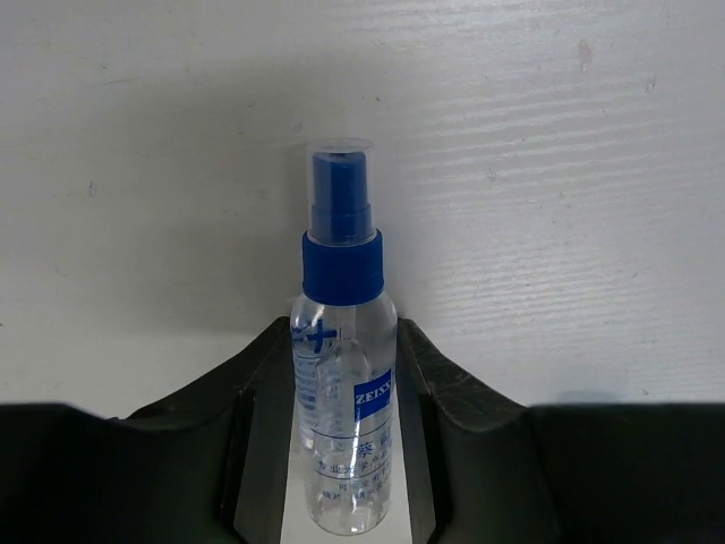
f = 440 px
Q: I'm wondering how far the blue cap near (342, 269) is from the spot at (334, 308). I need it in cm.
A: About 1.2 cm, straight-line.
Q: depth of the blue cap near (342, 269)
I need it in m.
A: Its depth is about 0.113 m.
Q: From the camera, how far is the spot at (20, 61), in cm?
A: Close to 11.2 cm.
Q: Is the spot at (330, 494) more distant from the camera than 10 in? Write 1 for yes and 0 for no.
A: 0
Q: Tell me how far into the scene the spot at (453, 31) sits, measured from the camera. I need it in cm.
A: It's roughly 11.0 cm from the lens.
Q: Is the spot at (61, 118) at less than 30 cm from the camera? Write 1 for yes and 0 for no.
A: 1
